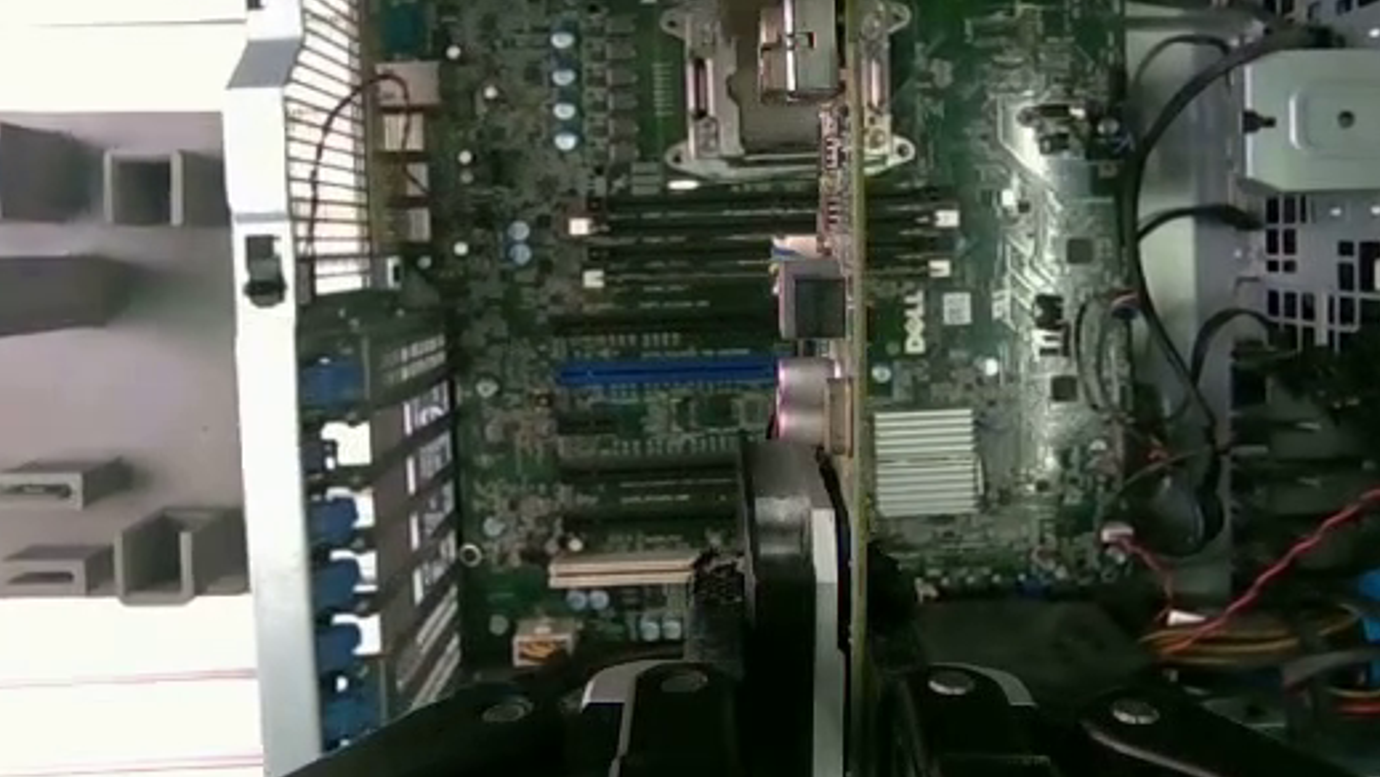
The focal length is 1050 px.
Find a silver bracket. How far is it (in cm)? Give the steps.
Position in the image: (1333, 118)
Opposite edges: (1364, 51), (1364, 190)
Size in the image = 190 - 51 = 139 px
Real size ~ 4.8 cm
Distance = focal length * real size / size in the image = 1050 * 4.8 / 139 = 36.3 cm
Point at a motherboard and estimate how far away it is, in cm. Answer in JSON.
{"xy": [620, 190], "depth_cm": 43.3}
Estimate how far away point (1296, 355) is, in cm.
36.9
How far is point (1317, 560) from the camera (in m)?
0.36
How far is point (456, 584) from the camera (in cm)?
43.0
